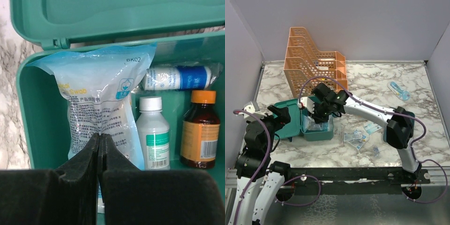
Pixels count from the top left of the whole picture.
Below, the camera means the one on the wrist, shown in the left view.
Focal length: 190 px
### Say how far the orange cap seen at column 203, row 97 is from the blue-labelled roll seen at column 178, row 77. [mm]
Somewhere around 39 mm.

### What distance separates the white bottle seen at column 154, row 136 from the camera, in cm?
The depth is 22.5 cm.

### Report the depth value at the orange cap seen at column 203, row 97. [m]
I'd say 0.229 m.

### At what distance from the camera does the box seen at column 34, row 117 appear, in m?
Approximately 0.156 m.

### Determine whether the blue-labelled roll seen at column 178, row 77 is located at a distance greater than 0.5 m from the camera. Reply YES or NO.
NO

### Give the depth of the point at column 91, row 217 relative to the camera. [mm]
Depth: 73 mm.

